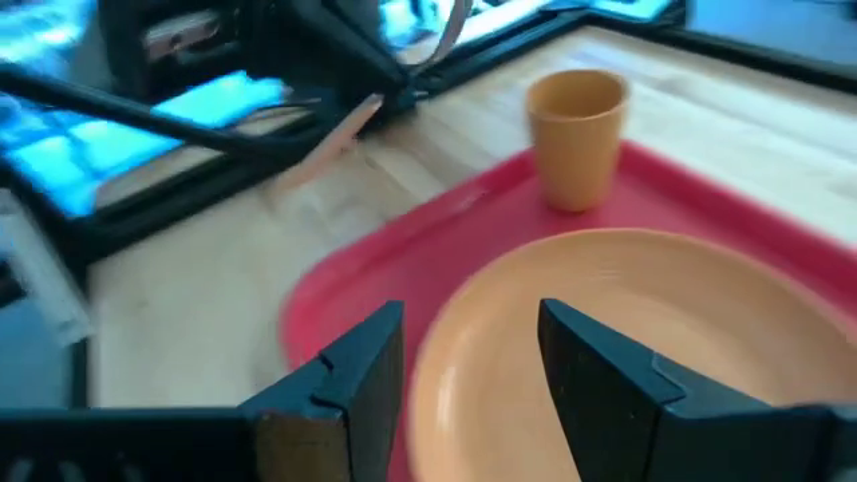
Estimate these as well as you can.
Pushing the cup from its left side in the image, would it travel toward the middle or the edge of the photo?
The edge
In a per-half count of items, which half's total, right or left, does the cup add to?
Right
